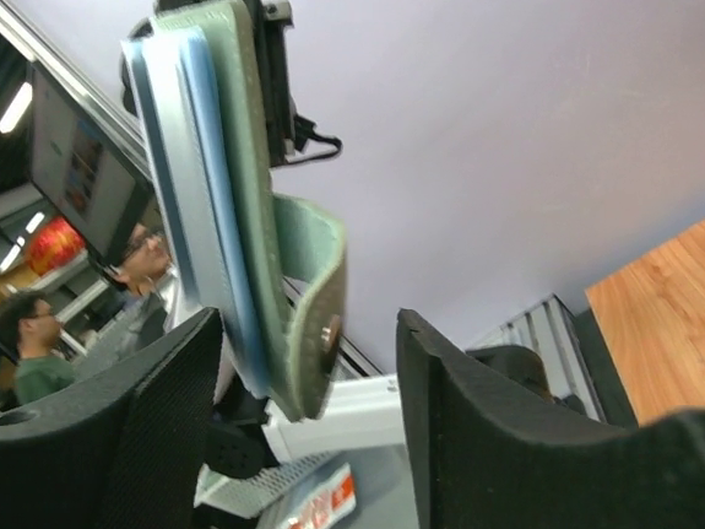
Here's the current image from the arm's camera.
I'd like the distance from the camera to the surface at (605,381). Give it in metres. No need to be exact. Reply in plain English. The distance between the lens and the surface at (605,381) is 0.58 m.
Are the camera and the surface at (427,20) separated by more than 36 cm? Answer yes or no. yes
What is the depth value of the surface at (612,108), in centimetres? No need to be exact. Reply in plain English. The distance from the camera to the surface at (612,108) is 64 cm.
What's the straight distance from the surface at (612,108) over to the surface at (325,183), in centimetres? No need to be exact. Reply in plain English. The straight-line distance between the surface at (612,108) and the surface at (325,183) is 37 cm.
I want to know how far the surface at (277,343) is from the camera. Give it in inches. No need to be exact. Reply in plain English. From the lens, the surface at (277,343) is about 5 in away.
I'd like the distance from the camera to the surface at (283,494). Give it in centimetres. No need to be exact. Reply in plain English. The surface at (283,494) has a depth from the camera of 89 cm.
